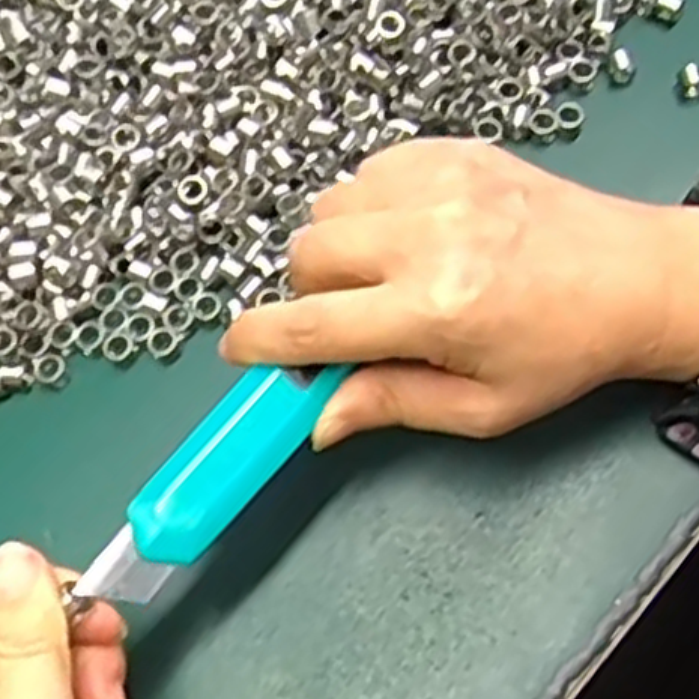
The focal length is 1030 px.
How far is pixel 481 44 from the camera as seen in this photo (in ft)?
1.270

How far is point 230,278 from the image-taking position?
36.7 centimetres

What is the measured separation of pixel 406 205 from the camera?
0.937 ft

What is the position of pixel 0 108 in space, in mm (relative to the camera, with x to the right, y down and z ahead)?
(-130, -90, 390)

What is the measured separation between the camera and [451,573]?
32.7 centimetres

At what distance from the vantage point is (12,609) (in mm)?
269

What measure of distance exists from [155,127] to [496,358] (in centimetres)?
17.6

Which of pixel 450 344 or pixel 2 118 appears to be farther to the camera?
pixel 2 118

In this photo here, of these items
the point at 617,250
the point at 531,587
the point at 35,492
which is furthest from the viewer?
the point at 35,492

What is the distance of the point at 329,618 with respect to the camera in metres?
0.327

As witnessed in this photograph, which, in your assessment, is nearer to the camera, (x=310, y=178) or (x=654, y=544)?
(x=654, y=544)

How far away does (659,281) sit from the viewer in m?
0.286

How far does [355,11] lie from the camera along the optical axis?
38.9 cm

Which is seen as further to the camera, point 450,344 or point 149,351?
point 149,351

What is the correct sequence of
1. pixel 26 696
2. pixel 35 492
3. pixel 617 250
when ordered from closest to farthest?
1. pixel 26 696
2. pixel 617 250
3. pixel 35 492

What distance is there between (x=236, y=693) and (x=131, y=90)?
0.718 feet

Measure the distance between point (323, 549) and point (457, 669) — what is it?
56 mm

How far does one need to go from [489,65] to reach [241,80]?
9.4 cm

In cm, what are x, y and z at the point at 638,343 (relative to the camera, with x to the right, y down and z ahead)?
(8.2, -0.2, 29.0)

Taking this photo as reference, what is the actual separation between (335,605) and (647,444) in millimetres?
113

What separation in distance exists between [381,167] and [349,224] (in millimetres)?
29

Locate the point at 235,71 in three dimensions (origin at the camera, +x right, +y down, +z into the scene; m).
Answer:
(-0.043, -0.105, 0.388)

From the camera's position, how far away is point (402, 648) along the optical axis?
32.1 cm
